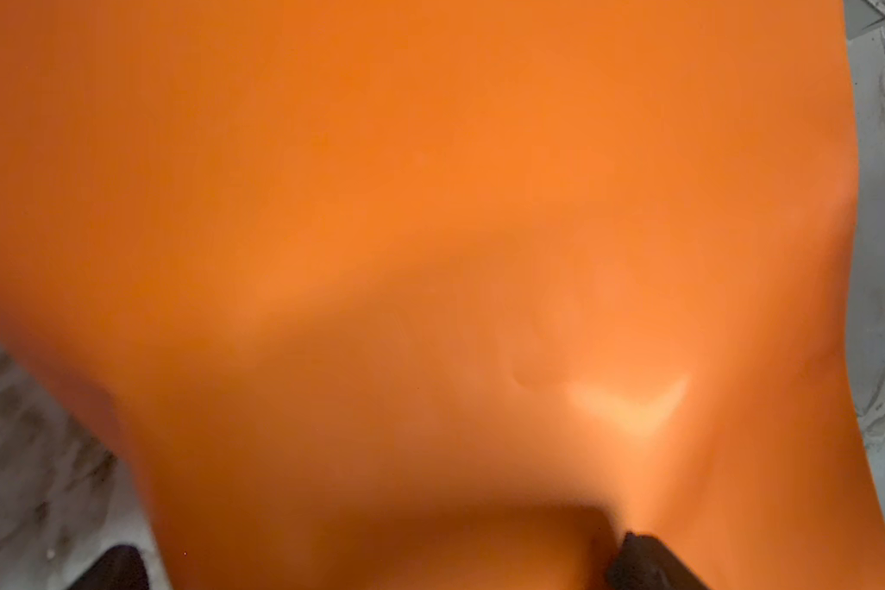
Query: In gripper-forward terms, how far away is the narrowed paper @ (372, 106) from the tips in millimetres?
Result: 10 mm in the pointing direction.
Query: Determine the lateral and vertical displacement of the end effector required to align it with the narrowed paper @ (372, 106) in the gripper's frame. Report lengths in millimetres.
Result: Move 2 mm left and 69 mm up to align with the narrowed paper @ (372, 106).
